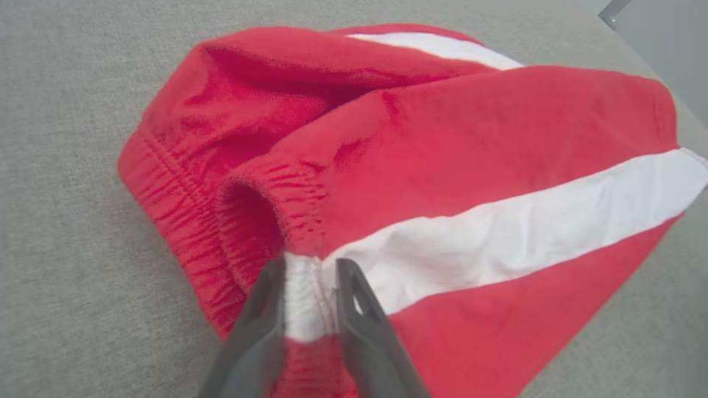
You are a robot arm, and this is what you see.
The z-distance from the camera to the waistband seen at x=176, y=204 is 10.5cm.
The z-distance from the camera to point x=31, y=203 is 11.7cm.
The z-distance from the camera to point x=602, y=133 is 19.7cm.
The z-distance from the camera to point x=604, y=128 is 19.9cm.
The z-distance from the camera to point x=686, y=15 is 76.1cm.
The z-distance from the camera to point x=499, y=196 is 16.1cm.
